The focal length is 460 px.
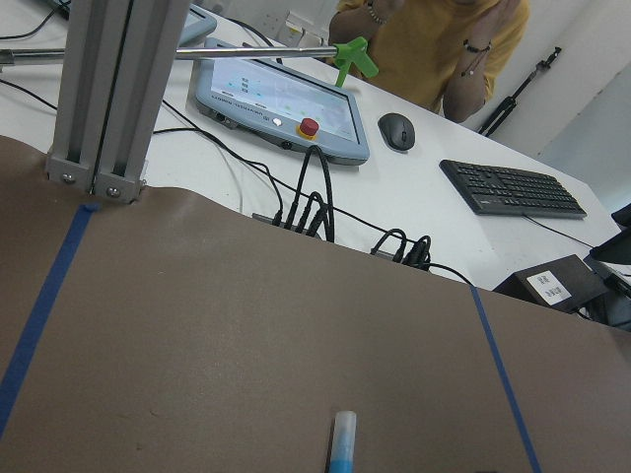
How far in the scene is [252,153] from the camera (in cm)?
68.5

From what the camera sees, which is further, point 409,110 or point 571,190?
point 571,190

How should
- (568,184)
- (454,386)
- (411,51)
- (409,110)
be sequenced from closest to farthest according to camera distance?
(454,386), (409,110), (411,51), (568,184)

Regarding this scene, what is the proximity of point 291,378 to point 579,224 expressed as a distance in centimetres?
100.6

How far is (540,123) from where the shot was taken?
205.4 cm

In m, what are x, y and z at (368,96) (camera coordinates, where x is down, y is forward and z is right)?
(-0.322, 1.034, 0.119)

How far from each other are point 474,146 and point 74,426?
107.4cm

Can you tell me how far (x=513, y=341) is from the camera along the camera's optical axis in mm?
492

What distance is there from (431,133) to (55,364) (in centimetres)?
95.0

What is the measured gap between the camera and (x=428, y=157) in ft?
3.16

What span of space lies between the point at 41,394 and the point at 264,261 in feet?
0.64

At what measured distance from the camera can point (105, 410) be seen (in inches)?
10.43

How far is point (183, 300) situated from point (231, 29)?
2.550 feet

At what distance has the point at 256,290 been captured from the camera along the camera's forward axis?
37.7cm

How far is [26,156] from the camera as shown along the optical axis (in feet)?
1.17

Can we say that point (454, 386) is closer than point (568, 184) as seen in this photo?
Yes

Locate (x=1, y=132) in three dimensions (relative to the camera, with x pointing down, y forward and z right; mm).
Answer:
(-117, 502, -346)

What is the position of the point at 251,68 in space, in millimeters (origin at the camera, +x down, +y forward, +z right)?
(-299, 804, -112)

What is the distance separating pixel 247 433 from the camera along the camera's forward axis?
0.29 metres

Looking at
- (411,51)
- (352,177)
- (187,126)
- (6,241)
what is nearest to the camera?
(6,241)

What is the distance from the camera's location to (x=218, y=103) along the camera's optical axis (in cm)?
68.0

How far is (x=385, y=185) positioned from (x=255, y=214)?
0.30 meters

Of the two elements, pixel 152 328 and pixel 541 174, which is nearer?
pixel 152 328
